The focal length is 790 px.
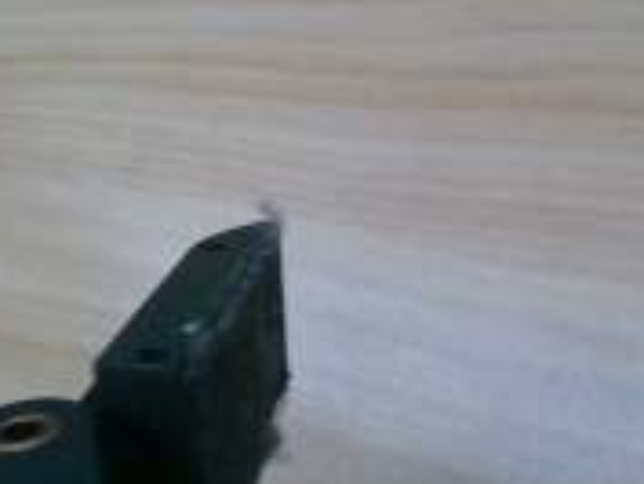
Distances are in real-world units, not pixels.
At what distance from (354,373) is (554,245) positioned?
4.8 cm

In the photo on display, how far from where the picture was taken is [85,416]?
72 millimetres

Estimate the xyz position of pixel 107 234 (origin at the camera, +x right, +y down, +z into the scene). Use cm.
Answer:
(-4.4, -0.1, 17.2)

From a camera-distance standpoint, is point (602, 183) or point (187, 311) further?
point (602, 183)

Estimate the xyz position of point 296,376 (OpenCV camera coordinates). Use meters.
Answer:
(-0.004, 0.025, 0.146)

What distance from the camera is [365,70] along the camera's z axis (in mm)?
191

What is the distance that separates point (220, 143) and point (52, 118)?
0.042 m

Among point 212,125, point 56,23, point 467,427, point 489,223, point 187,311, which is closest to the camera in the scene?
point 187,311

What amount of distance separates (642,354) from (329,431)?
0.059 metres

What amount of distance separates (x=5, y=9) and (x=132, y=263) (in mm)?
95

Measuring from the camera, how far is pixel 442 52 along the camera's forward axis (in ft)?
0.627

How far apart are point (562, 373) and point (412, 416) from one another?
0.093 feet

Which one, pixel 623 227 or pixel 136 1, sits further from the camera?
pixel 136 1

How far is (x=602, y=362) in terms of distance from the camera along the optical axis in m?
0.139

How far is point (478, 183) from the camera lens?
0.547 feet

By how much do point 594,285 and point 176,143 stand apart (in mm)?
97

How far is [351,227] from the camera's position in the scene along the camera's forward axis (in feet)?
0.539

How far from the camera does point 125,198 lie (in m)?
0.177

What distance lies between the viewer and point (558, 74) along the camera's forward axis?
7.17 inches

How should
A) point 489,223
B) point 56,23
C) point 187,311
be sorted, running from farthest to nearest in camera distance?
point 56,23 → point 489,223 → point 187,311

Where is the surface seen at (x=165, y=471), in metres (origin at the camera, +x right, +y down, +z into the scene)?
(-0.014, 0.021, 0.074)

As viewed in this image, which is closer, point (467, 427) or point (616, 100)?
point (467, 427)

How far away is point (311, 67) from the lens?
0.194 metres
